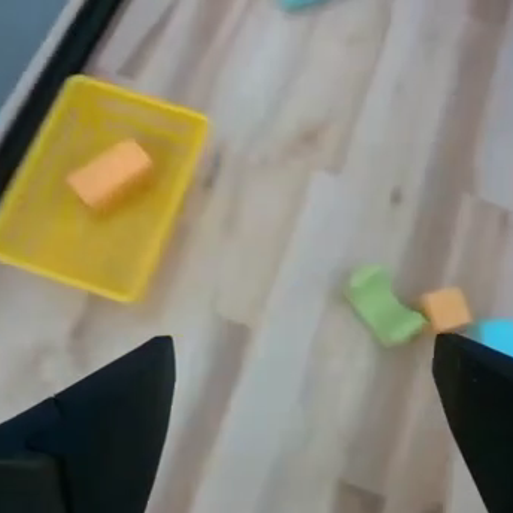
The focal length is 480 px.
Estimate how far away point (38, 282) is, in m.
0.376
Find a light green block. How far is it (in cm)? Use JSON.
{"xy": [395, 322], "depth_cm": 36.3}
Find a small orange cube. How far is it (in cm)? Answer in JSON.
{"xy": [442, 303], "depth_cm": 36.3}
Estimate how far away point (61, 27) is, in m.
0.433
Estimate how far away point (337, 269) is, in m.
0.397
